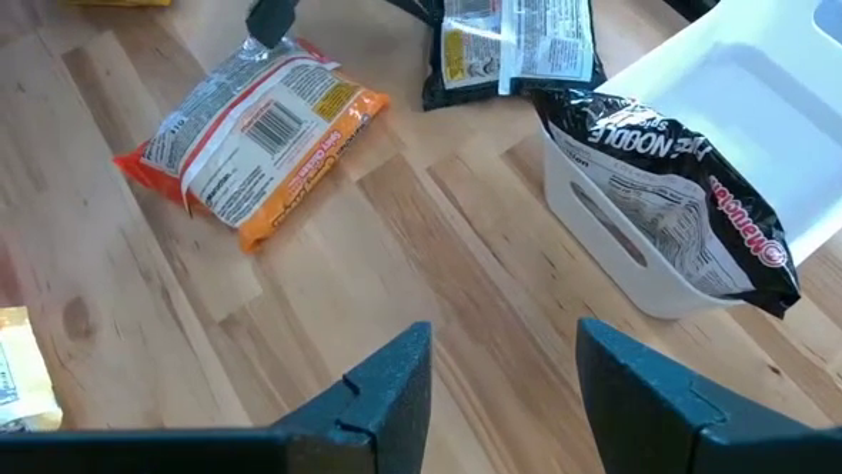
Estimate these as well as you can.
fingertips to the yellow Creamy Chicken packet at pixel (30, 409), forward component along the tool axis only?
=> roughly 11.6 centimeters
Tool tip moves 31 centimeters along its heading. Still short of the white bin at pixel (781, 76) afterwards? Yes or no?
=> no
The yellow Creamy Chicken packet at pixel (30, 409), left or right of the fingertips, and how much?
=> left: 25.6 centimeters
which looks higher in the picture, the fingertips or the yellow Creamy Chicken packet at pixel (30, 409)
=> the fingertips
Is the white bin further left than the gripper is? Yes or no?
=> no
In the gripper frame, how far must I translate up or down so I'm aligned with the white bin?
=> up: 6.2 centimeters
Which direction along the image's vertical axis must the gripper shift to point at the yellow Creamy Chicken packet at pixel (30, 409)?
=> down
